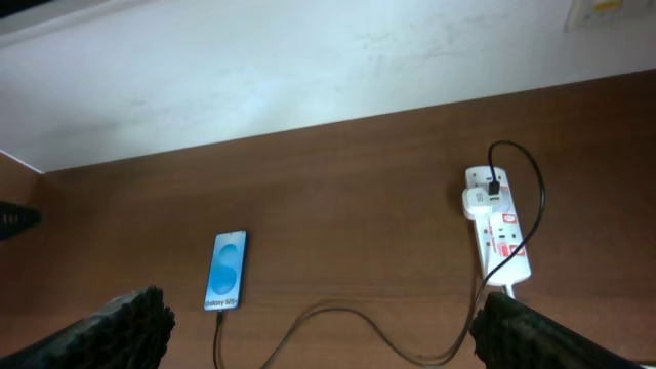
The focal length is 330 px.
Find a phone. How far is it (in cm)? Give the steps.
Position in the image: (227, 268)
Edge pixels: (220, 310), (231, 231)
Span in the image = sqrt((231 - 220)^2 + (310 - 231)^2) = 80 px
Physical span ≈ 15.6 cm
Depth = focal length * physical span / span in the image = 330 * 15.6 / 80 = 64.3 cm
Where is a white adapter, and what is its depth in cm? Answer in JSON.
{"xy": [490, 211], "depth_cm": 53.4}
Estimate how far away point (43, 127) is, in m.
0.857
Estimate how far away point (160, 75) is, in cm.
70.4
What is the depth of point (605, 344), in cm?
44.2
